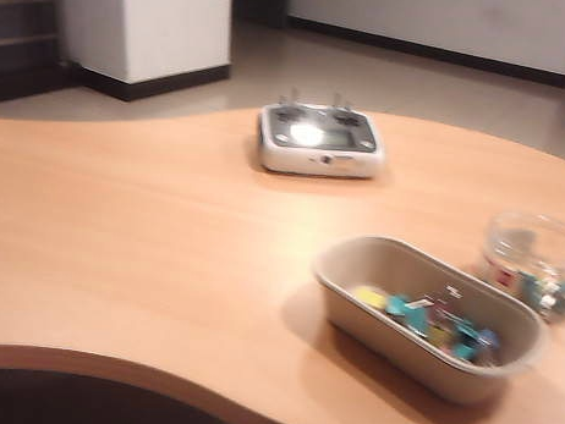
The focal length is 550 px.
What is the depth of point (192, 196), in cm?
66.8
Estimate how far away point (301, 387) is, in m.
0.410
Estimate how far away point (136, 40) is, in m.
3.276
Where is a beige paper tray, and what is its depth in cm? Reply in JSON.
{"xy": [385, 263], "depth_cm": 51.9}
